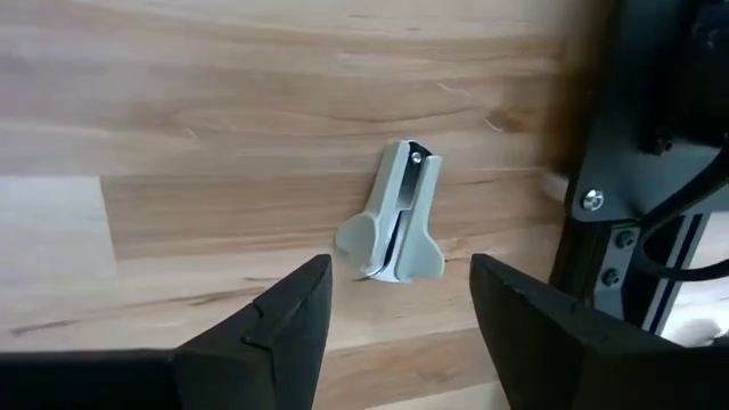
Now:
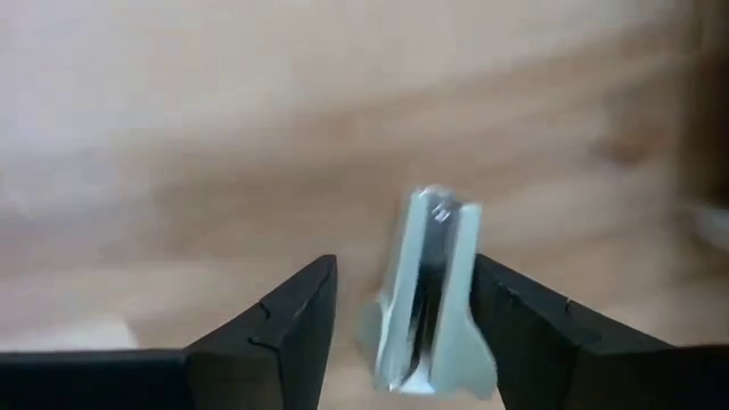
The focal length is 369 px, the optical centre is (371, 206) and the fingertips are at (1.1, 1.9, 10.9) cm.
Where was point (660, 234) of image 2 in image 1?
[521, 185]
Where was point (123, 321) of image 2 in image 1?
[97, 176]
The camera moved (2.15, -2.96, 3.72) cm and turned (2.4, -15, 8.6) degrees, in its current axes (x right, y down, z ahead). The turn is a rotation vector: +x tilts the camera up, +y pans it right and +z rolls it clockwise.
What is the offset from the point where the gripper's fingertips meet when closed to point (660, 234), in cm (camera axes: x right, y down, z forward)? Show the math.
In image 1: (521, 185)
Lens distortion: small
Without the rotation = (521, 185) rotated by (-2.4, 15, -8.6) degrees = (644, 165)
Parallax in y = 165 - 234 = -69 px
Pixels from centre = 165 - 206 = -41 px
Depth = (focal length * move down - pixels from centre * move ahead) / parallax = (369 * (-2.96) - (-41) * 3.72) / (-69) = (-1092.24 - (-152.52)) / (-69) = -939.72 / (-69) = 13.6 cm
Right of the camera ~ 10.8 cm
Down from the camera ~ 1.0 cm
Offset = (right, down, depth) - fingertips = (10.8, 1.0, 13.6) - (1.1, 1.9, 10.9) = (9.7, -0.9, 2.7) cm
Between the fingers? no
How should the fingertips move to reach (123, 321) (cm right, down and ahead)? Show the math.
In image 1: (97, 176)
Lens distortion: small
Without the rotation = (97, 176) rotated by (-2.4, 15, -8.6) degrees = (225, 224)
Parallax in x = 225 - 123 = 102 px
Pixels from centre = 225 - 371 = -146 px
Depth = (focal length * move right - pixels from centre * move ahead) / parallax = (369 * 2.15 - (-146) * 3.72) / 102 = (793.35 - (-543.12)) / 102 = 1336.47 / 102 = 13.1 cm
Right of the camera ~ -8.9 cm
Down from the camera ~ 4.2 cm
Offset = (right, down, depth) - fingertips = (-8.9, 4.2, 13.1) - (1.1, 1.9, 10.9) = (-10.0, 2.3, 2.2) cm
Between the fingers? no
